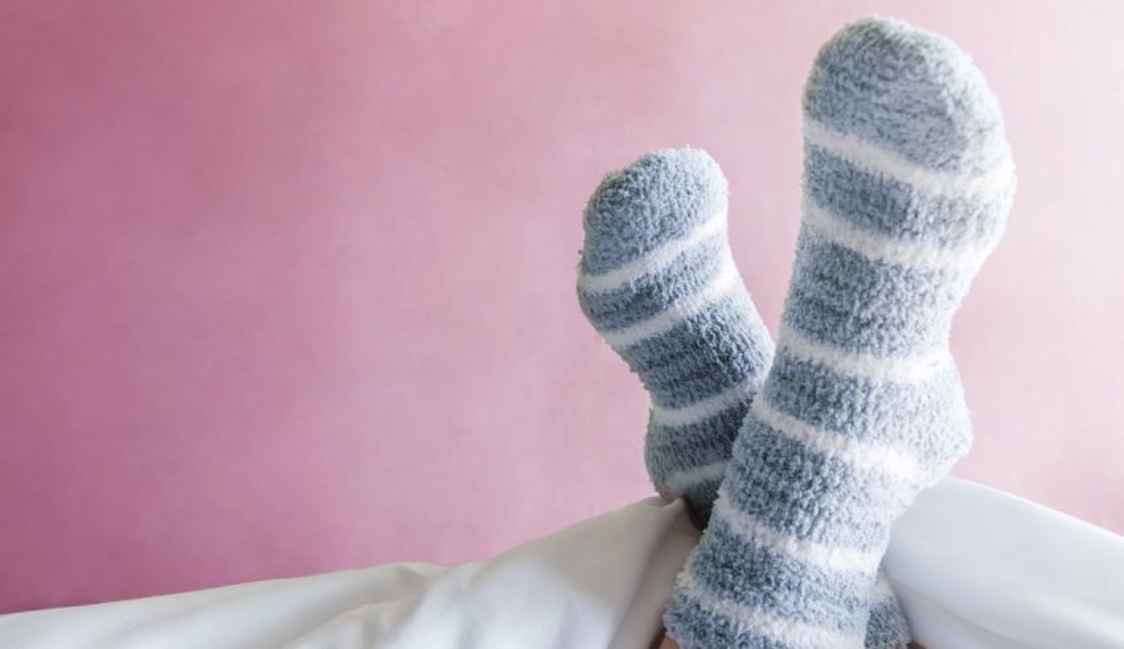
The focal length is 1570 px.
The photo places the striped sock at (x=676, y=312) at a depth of 91.6 cm.
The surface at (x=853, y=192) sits 79.5 cm from the camera.
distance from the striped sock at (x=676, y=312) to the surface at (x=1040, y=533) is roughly 24.1 cm
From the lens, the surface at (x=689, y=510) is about 93.7 cm away.
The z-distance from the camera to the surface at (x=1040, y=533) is 79.7 cm.
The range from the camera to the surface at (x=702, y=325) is 92.2 cm.
